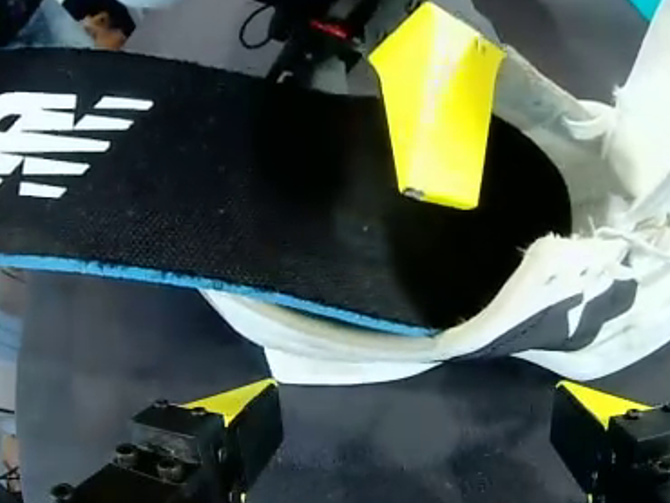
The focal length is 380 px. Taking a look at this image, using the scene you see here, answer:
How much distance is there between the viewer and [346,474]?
0.169m

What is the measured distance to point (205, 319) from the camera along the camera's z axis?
21.8 centimetres

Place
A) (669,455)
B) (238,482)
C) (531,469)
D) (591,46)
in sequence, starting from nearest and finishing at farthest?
(669,455) < (238,482) < (531,469) < (591,46)

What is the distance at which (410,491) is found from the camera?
0.522 ft

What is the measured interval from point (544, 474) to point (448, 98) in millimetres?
181

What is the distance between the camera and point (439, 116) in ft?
0.250

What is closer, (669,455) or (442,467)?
(669,455)

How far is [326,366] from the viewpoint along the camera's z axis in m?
0.178

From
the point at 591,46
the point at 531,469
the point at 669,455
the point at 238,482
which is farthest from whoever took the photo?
the point at 591,46

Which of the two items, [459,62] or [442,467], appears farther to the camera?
[442,467]

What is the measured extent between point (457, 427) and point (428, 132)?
150 millimetres

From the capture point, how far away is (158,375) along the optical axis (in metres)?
0.210

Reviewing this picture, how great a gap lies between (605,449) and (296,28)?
17.3 centimetres

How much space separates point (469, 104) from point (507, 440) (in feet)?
0.530

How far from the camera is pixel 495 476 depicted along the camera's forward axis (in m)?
0.152

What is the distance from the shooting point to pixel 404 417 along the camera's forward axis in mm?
175

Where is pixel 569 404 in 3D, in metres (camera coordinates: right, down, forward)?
(0.071, 0.049, 0.096)

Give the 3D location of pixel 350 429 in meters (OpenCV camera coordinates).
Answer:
(0.005, 0.090, 0.178)

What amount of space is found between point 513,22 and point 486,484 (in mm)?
369

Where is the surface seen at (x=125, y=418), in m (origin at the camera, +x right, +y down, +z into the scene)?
(-0.141, 0.104, 0.202)

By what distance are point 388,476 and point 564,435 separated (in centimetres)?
9.8

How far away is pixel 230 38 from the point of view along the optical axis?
0.337 meters

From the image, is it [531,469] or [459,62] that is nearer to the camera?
[459,62]
